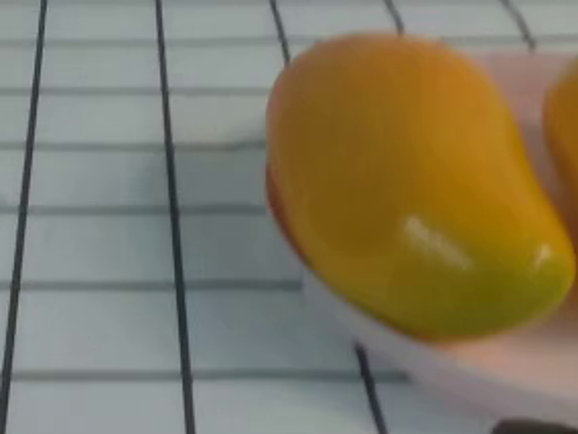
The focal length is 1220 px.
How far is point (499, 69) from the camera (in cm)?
43.2
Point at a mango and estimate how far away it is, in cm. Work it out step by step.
Location: (410, 197)
Edge pixels: (294, 241), (519, 139)
Span in the image = √((519 − 294)² + (241 − 139)²) = 247 px
Real span ≈ 6.4 cm
Depth = focal length × real span / span in the image = 1220 × 6.4 / 247 = 31.6 cm
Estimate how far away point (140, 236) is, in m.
0.39
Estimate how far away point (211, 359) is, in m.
0.34
